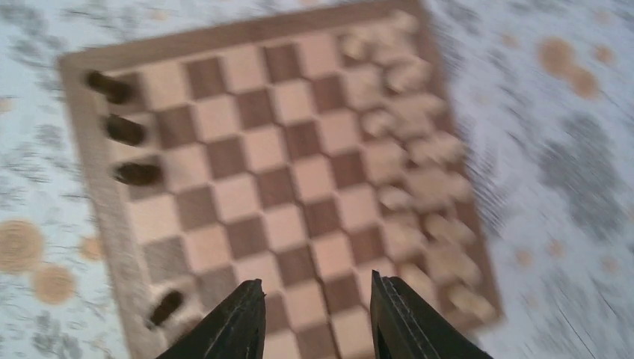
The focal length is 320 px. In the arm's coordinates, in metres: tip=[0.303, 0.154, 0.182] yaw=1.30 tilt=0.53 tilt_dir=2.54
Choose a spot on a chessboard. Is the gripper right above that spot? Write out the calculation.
Chessboard: at (287, 108)
Spot straight below the gripper: (290, 238)
Gap right in the picture ≈ -0.003 m
Gap up in the picture ≈ 0.099 m
Picture right, in the arm's axes = (cos(yaw), sin(yaw)) = (cos(1.30), sin(1.30)) = (0.267, 0.964)
Picture up, in the arm's axes = (-sin(yaw), cos(yaw)) = (-0.964, 0.267)
Move = gap right × picture right + gap up × picture up = -0.003 × (0.267, 0.964) + 0.099 × (-0.964, 0.267) = (-0.096, 0.024) m
Target = tip + move = (0.303, 0.154) + (-0.096, 0.024) = (0.207, 0.178) m
Distance to move = √((-0.096)² + 0.024²) = 0.099 m
Lined up (within 0.02 m)? 0.099 ≥ 0.02, so no
